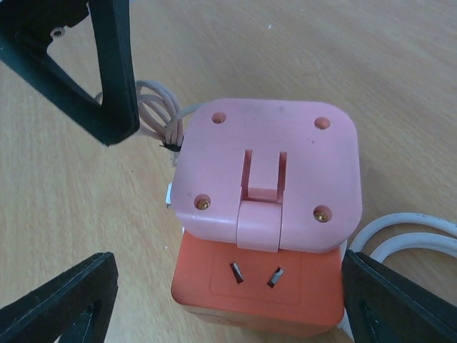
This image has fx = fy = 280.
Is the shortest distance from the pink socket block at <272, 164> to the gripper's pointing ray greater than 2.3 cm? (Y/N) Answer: Y
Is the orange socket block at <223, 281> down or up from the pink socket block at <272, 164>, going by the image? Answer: down
